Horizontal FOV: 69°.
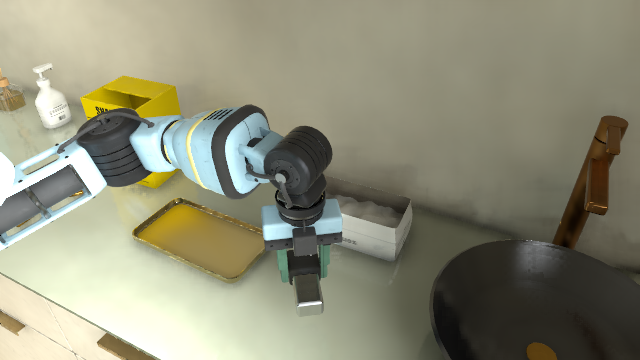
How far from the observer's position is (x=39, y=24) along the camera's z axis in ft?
4.192

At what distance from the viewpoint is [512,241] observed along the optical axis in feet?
2.579

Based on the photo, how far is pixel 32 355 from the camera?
1126 mm

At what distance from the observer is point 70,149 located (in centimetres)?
66.5

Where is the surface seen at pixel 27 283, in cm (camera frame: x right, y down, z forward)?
(-52.4, 18.5, 82.9)

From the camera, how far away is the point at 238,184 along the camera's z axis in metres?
0.614

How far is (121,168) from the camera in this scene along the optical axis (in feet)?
2.259

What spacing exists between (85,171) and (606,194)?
2.383 ft

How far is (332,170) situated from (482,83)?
39.1 cm

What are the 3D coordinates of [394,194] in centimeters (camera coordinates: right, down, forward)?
(14.6, 2.8, 91.0)

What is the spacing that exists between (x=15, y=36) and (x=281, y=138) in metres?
1.178

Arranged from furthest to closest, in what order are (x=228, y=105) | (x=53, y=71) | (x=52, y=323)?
(x=53, y=71)
(x=228, y=105)
(x=52, y=323)

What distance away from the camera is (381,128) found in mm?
937

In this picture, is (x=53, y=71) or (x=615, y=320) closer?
(x=615, y=320)

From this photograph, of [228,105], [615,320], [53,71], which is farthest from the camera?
[53,71]

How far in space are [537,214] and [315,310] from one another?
1.588 ft

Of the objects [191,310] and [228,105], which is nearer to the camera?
[191,310]

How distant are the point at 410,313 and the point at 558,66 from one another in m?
0.460

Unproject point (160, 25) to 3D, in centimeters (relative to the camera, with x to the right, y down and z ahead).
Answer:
(-36.9, -35.7, 107.0)

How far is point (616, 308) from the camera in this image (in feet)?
2.352

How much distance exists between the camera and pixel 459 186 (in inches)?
36.35

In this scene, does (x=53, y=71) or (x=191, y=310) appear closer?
(x=191, y=310)

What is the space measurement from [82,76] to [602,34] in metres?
1.260
